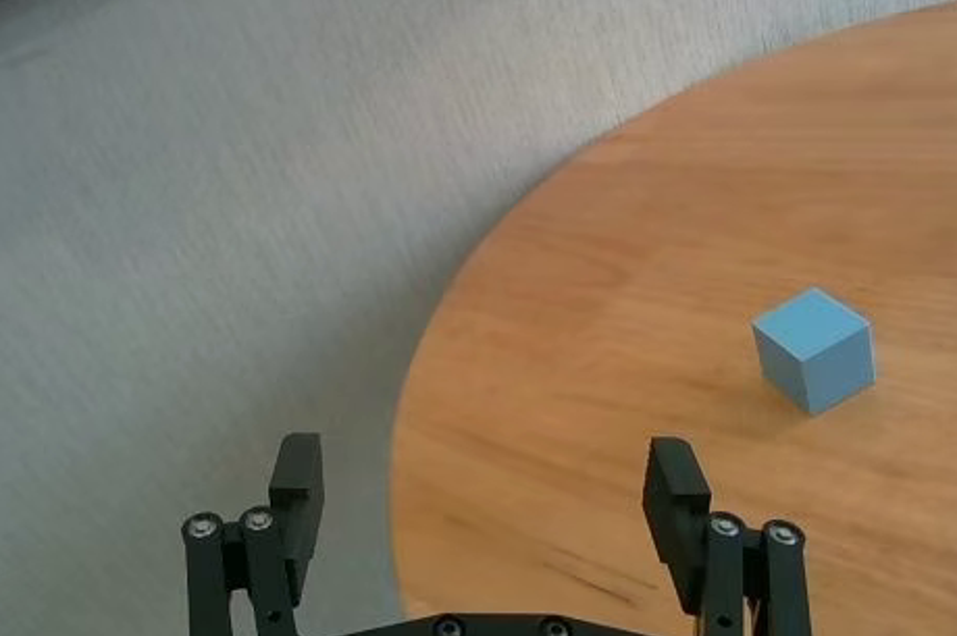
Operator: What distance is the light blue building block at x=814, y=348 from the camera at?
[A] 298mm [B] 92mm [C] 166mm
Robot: [A] 298mm
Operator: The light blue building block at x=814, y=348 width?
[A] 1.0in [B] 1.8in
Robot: [B] 1.8in
